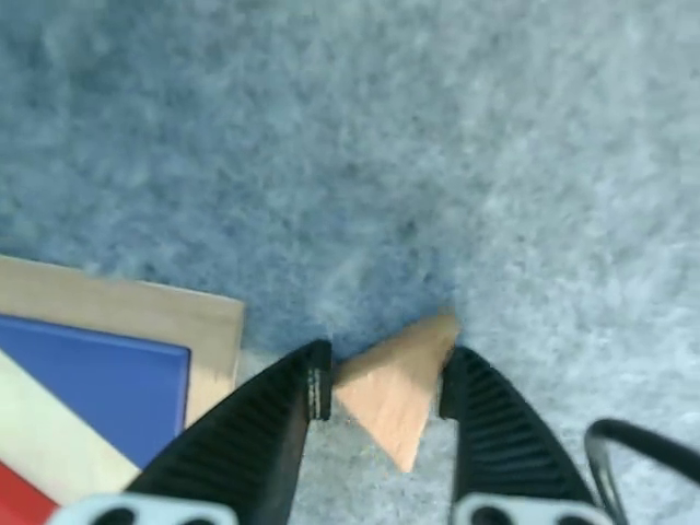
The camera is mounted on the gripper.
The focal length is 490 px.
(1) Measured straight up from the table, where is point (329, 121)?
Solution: 0 mm.
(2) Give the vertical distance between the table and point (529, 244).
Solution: 0 mm.
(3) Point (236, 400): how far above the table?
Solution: 23 mm.
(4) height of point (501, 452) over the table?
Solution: 34 mm.
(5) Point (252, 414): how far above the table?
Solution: 26 mm.
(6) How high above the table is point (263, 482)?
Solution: 41 mm.
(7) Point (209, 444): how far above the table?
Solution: 35 mm.
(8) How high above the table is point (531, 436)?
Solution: 31 mm.
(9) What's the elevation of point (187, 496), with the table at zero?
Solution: 46 mm.
